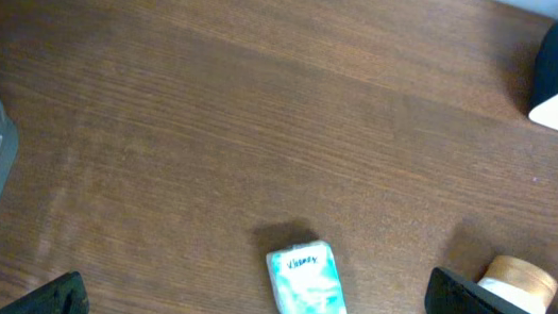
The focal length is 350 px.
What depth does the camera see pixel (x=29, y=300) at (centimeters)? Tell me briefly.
In camera coordinates, pixel (x=29, y=300) has a depth of 7 centimeters.
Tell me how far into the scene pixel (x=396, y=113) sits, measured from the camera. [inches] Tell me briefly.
The camera is separated from pixel (x=396, y=113) by 14 inches.
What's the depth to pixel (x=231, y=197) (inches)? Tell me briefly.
The distance between the lens and pixel (x=231, y=197) is 12 inches.
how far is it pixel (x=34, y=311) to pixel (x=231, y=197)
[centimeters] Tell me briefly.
The segment joining pixel (x=34, y=311) and pixel (x=231, y=197) has a length of 24 centimeters.
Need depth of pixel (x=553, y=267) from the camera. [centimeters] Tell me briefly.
The distance between the lens and pixel (x=553, y=267) is 35 centimeters.
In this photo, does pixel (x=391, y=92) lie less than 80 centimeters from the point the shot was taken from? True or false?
True
